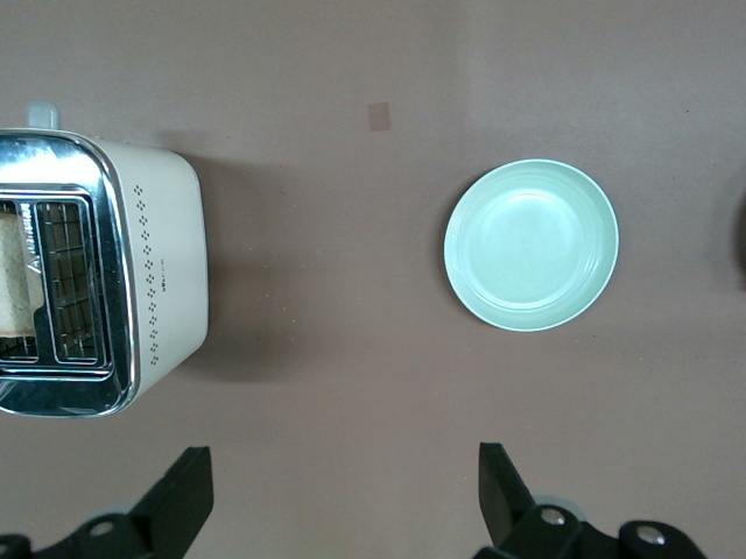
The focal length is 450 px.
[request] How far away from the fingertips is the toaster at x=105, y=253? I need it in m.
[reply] ~0.306 m
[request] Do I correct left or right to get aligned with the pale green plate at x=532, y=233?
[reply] Right
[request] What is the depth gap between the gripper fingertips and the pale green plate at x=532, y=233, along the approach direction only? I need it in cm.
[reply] ~37.4 cm
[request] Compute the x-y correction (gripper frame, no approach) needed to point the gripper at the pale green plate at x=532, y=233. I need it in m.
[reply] Right: 0.192 m; up: 0.090 m
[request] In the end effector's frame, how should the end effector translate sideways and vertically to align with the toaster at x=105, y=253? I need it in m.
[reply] Left: 0.212 m; up: 0.070 m
